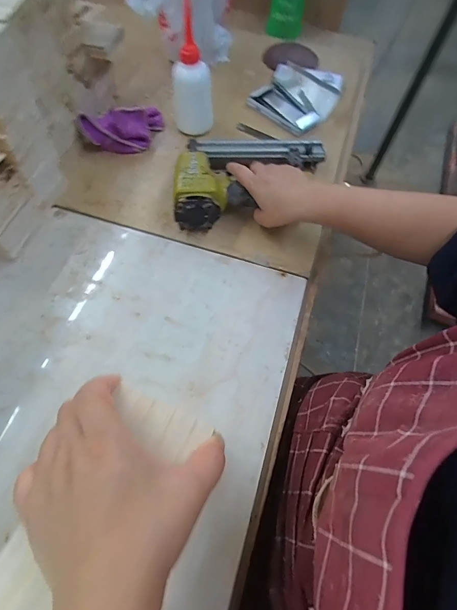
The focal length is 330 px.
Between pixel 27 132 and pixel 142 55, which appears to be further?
pixel 142 55

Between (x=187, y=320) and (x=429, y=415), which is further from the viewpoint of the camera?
(x=187, y=320)

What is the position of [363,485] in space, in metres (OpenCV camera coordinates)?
(0.073, 0.097, 0.176)

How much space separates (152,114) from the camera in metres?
0.54

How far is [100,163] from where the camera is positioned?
1.670 feet

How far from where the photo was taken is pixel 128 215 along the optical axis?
18.47 inches

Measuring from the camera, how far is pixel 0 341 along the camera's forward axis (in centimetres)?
36.9

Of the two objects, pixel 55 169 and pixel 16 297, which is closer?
pixel 16 297

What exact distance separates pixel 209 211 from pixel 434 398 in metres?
0.32

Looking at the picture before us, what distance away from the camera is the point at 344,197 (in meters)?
0.38

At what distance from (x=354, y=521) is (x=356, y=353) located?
38.98 inches

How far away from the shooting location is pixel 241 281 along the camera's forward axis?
1.401ft

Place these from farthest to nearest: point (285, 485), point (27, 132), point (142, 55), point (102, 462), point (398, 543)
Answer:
point (142, 55) → point (27, 132) → point (285, 485) → point (102, 462) → point (398, 543)

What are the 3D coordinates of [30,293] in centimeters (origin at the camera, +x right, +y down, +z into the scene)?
(-24.3, -1.5, 40.1)

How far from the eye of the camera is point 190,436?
20.6 cm

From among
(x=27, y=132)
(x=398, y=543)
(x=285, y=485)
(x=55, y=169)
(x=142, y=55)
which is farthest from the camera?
(x=142, y=55)

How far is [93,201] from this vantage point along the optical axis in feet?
1.56

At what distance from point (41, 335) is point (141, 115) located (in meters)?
0.37

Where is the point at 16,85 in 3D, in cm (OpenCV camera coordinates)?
(-23.7, -24.4, 36.3)

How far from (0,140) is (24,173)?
0.146ft

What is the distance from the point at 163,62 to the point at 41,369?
638 mm

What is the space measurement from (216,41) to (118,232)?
43.6cm

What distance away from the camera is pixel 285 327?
39.6cm
